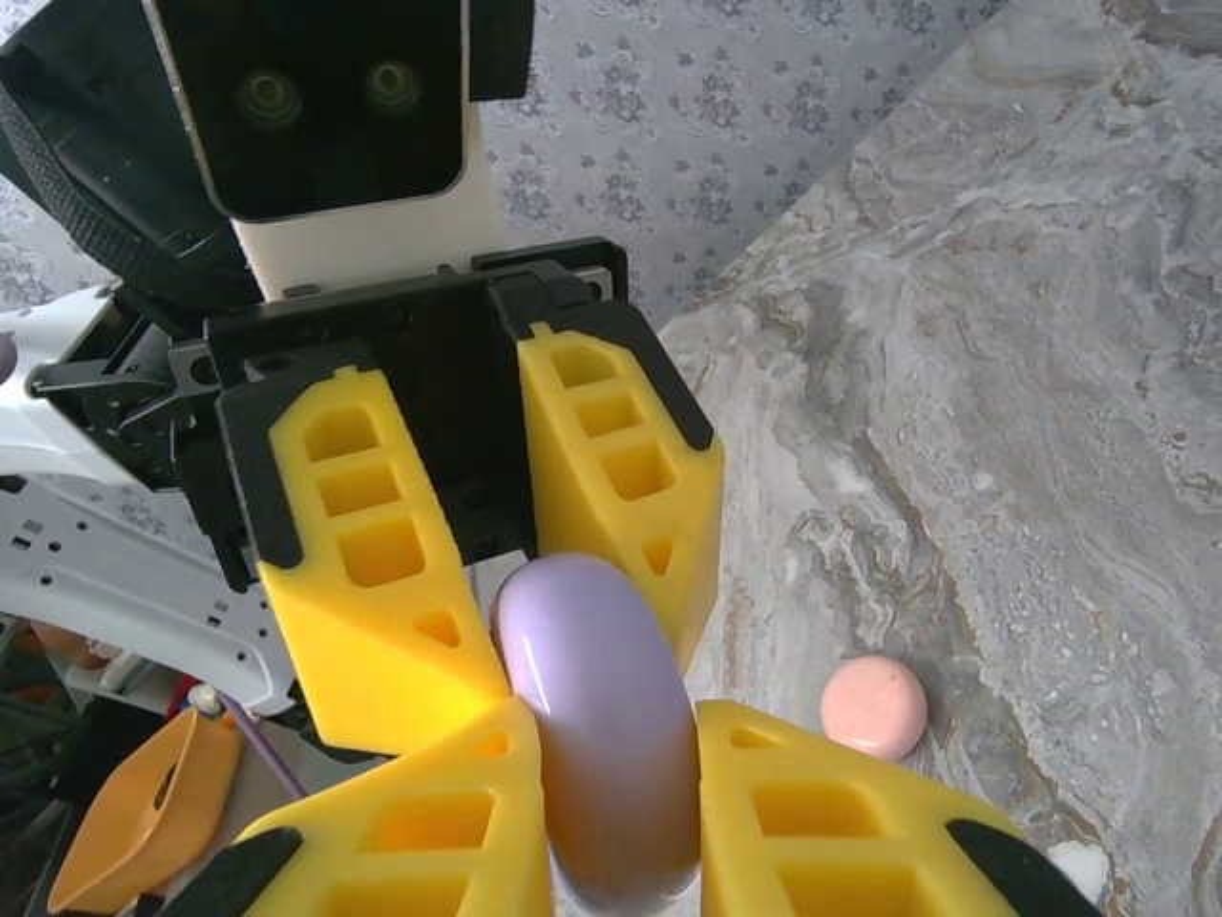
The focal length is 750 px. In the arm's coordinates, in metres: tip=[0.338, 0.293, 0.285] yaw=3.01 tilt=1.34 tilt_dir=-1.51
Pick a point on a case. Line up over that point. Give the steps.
Case: pixel (583, 669)
Where the gripper would land: (622, 741)
Gap right in the picture: about 0.006 m (as if seen from straight overhead; perspective puts the point's pixel left of the landing spot)
Gap up in the picture: about 0.000 m
Picture right, in the arm's axes = (cos(yaw), sin(yaw)) = (cos(3.01), sin(3.01)) = (-0.991, 0.131)
Picture up, in the arm's axes = (-sin(yaw), cos(yaw)) = (-0.131, -0.991)
Move = gap right * picture right + gap up * picture up = 0.006 * (-0.991, 0.131) + 0.000 * (-0.131, -0.991) = (-0.006, 0.001) m
Target = tip + move = (0.338, 0.293) + (-0.006, 0.001) = (0.332, 0.294) m
Distance to move = sqrt((-0.006)^2 + 0.001^2) = 0.006 m
Lined up already (within 0.02 m)? 0.006 < 0.02, so yes
